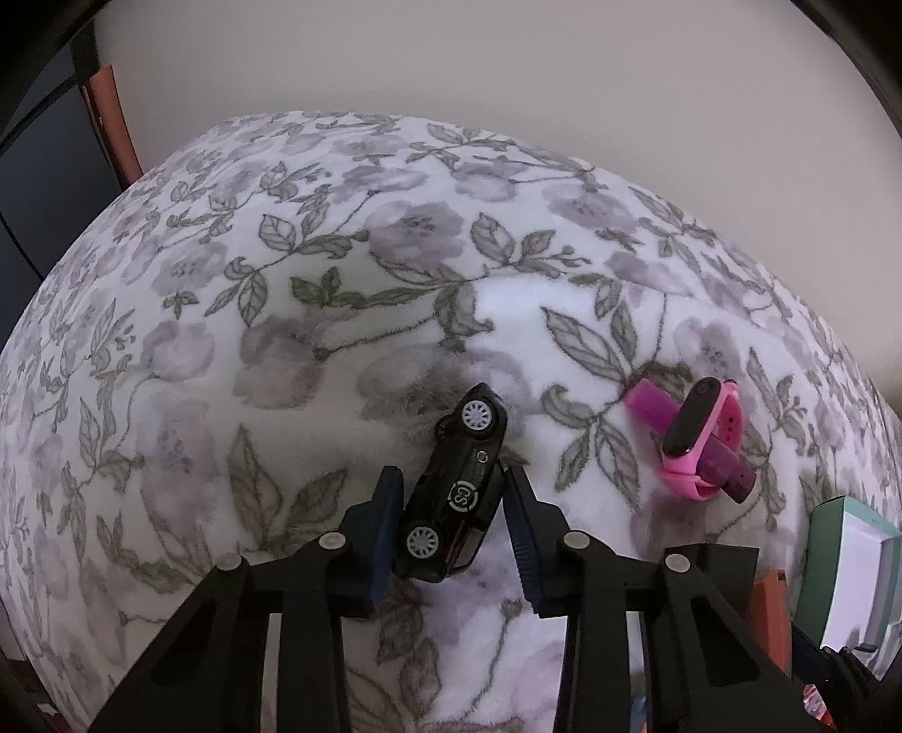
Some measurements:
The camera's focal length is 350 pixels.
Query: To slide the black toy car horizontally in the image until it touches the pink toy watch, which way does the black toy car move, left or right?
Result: right
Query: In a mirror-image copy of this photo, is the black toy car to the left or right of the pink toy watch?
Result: right
